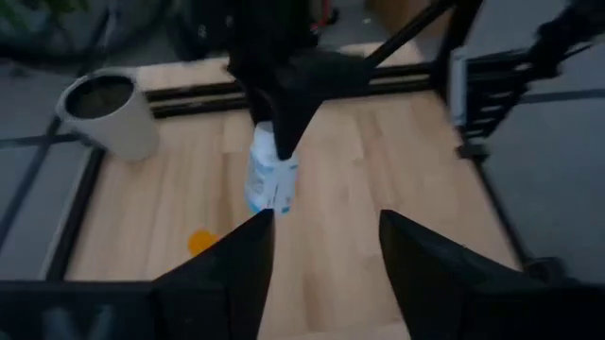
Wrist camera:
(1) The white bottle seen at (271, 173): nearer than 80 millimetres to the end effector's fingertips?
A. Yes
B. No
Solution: B
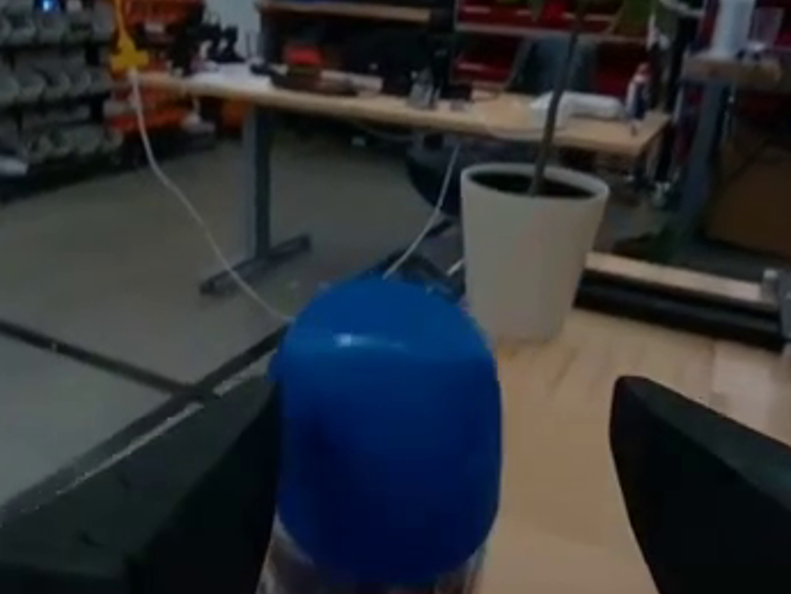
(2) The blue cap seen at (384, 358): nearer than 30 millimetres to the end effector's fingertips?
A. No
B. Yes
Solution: B
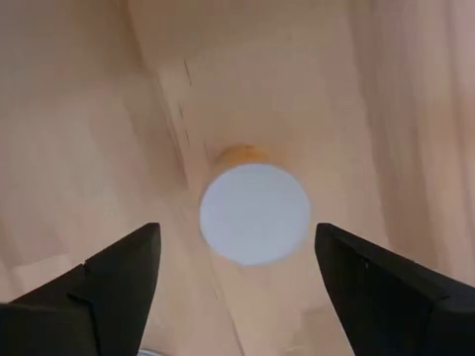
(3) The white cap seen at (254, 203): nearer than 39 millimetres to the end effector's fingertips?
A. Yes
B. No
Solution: A
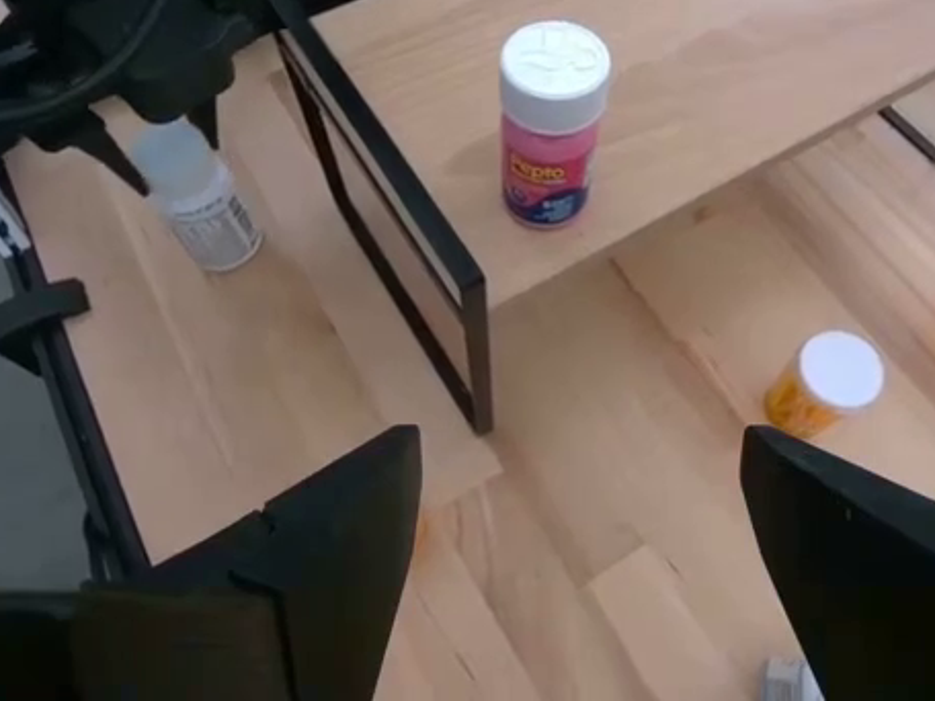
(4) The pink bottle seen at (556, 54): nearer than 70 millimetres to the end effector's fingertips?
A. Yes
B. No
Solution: B
